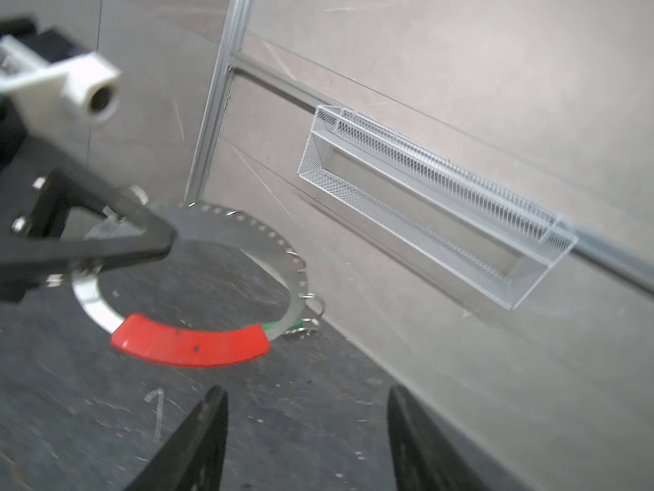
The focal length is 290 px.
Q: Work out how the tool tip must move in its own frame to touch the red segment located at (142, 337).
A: left: 8.6 centimeters / down: 2.7 centimeters / forward: 5.2 centimeters
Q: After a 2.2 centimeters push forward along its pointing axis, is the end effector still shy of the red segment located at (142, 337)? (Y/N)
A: Y
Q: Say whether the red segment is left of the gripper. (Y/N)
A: Y
